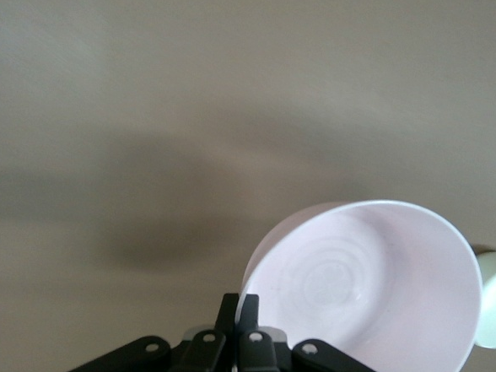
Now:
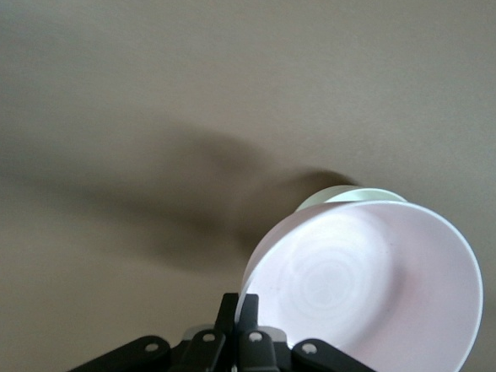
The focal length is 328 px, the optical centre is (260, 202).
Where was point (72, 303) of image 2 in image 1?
hidden
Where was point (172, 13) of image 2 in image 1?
[387, 175]
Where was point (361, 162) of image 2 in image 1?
[495, 238]
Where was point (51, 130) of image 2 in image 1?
hidden
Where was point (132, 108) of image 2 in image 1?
hidden
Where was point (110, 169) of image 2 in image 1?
hidden
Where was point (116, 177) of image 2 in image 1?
hidden
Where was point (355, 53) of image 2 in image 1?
[494, 173]
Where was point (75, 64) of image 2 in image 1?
hidden
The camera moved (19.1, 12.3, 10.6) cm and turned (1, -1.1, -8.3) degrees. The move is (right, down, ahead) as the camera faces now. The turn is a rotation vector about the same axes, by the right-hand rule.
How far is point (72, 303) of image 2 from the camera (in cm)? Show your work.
Match in image 1: hidden, so can't triangulate
Depth ~ 26.6 cm
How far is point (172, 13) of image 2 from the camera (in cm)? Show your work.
Match in image 1: (387, 175)
Lens distortion: small
Without the rotation = (387, 175) rotated by (-1, 1.1, 8.3) degrees = (396, 200)
Disparity in x = 396 - 172 = 224 px
Pixels from centre = 396 - 260 = 136 px
Depth = (focal length * move right - pixels from centre * move ahead) / disparity = (328 * 19.1 - 136 * 10.6) / 224 = (6264.8 - 1441.6) / 224 = 4823.2 / 224 = 21.5 cm
